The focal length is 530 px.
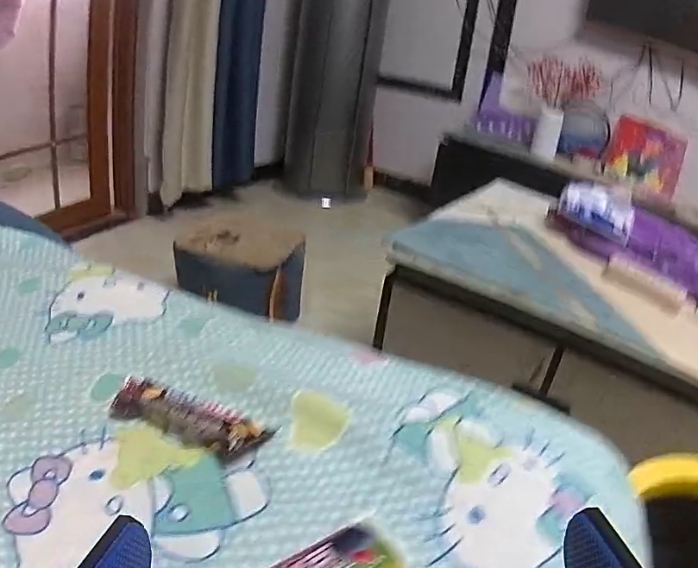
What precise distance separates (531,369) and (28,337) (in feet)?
2.341

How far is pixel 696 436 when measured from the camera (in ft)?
2.201

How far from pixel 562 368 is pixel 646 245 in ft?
1.393

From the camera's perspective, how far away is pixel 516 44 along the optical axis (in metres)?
2.071

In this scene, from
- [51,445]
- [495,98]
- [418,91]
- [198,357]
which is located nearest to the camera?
[51,445]

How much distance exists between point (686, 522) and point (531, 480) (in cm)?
24.3

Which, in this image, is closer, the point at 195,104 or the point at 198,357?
the point at 198,357

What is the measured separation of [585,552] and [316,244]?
187.4cm

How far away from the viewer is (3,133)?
5.066 feet

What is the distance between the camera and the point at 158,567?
6.83 inches

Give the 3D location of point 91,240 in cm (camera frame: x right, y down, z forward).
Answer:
(-95.5, -19.5, 183.1)

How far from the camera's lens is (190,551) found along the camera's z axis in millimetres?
183

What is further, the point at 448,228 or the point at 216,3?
the point at 216,3

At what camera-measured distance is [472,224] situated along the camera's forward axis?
104.3 centimetres

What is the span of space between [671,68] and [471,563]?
2.241 metres

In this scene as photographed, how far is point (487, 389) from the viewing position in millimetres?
307

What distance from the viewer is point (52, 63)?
63.24 inches

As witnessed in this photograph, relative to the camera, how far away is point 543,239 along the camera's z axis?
1.033 m

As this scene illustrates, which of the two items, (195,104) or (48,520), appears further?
(195,104)

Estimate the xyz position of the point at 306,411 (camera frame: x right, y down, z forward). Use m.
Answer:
(-0.022, 0.064, 0.264)

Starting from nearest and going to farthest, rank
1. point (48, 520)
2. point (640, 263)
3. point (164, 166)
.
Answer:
point (48, 520) → point (640, 263) → point (164, 166)

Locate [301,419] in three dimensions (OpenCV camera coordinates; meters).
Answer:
(-0.024, 0.067, 0.260)

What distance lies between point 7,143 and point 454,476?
1.937 m
